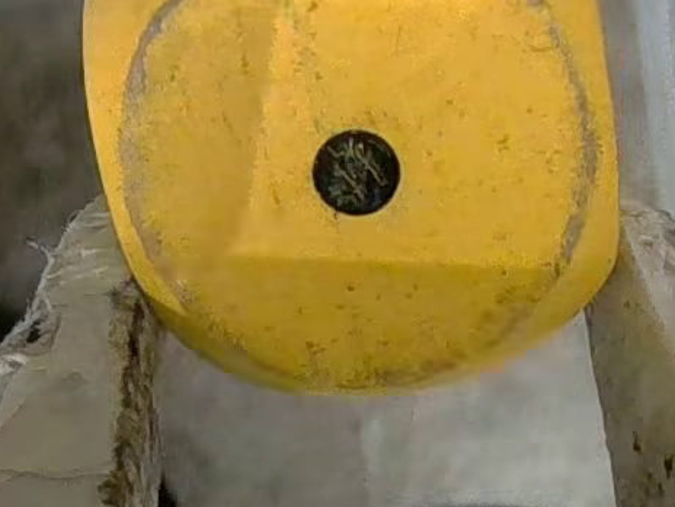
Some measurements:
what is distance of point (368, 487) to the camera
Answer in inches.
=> Approx. 24.6 in
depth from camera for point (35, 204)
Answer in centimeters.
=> Approx. 50.6 cm
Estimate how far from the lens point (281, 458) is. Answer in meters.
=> Approx. 0.607 m
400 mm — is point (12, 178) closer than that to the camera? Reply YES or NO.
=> NO
